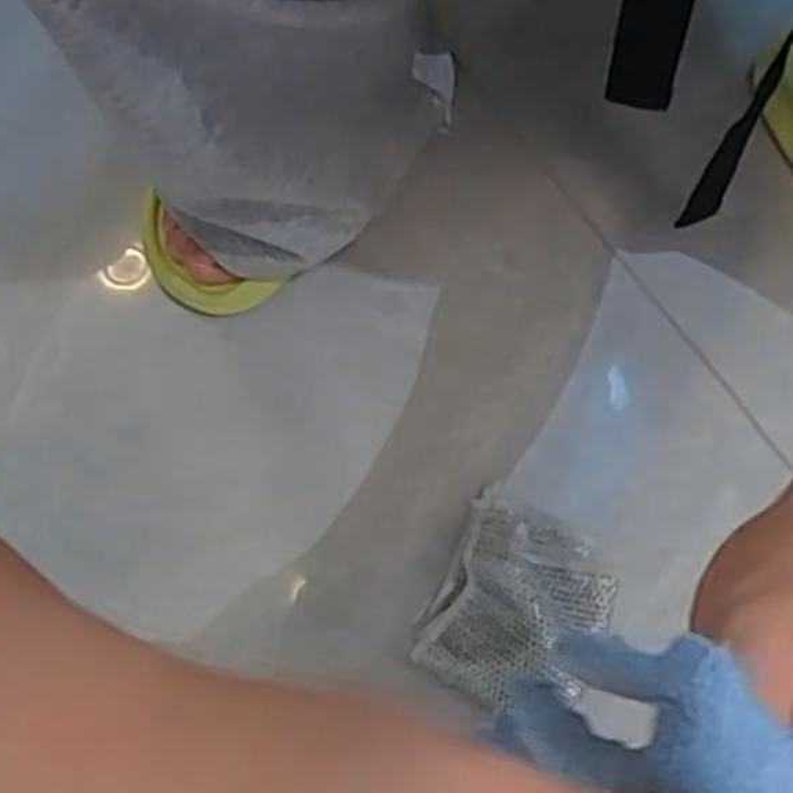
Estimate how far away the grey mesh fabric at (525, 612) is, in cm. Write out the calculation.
Endpoints: (559, 523), (460, 693)
True size ~ 9.7 cm
Size in pixels = sqrt((559 - 460)**2 + (693 - 523)**2) = 197 px
Focal length ~ 940 px
Distance = focal length * true size / size in pixels = 940 * 9.7 / 197 = 46.3 cm
